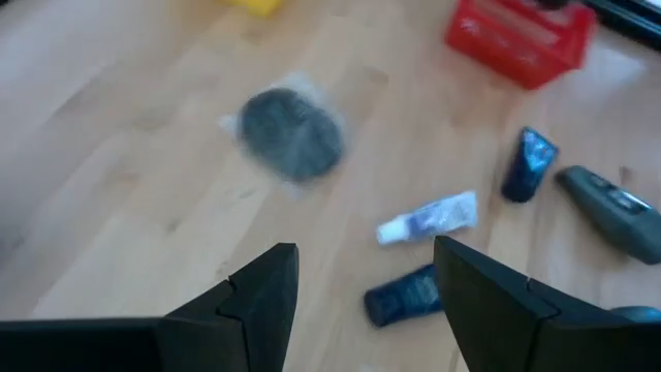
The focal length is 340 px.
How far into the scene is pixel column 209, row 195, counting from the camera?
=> Approximately 10.7 in.
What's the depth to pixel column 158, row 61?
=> I'd estimate 12.5 in.
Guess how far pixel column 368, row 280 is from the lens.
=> Its depth is about 10.5 in.
